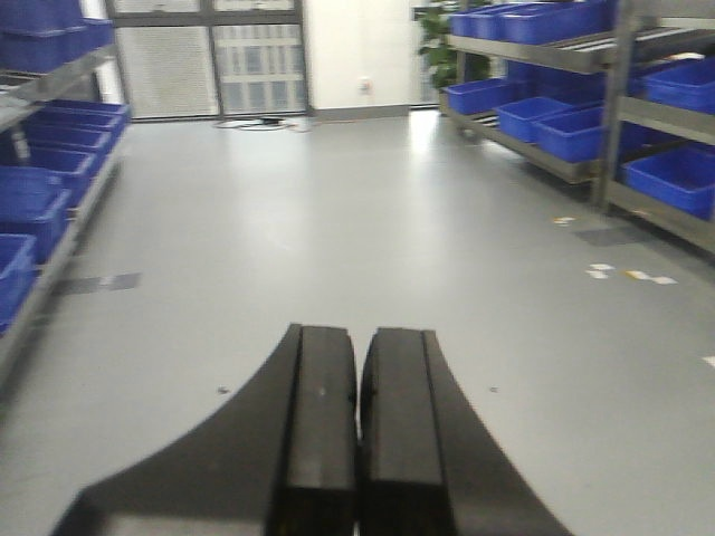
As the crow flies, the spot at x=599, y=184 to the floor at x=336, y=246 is 4.0 feet.
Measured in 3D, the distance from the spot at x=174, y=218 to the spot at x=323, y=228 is 2.5 feet.
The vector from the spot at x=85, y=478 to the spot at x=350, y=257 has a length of 4.2 feet.
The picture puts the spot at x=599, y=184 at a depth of 8.3 feet.
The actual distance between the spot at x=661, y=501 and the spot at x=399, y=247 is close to 4.5 feet.
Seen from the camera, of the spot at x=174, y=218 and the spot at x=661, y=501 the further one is the spot at x=174, y=218.
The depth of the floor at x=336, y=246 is 7.8 feet.
